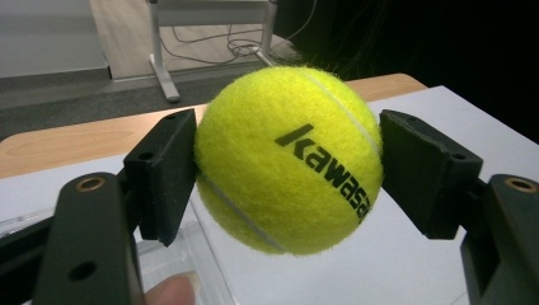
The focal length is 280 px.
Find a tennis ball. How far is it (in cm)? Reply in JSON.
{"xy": [289, 139], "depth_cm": 6.7}
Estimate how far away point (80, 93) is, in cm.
147.7
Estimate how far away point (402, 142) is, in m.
0.087
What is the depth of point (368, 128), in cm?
7.7
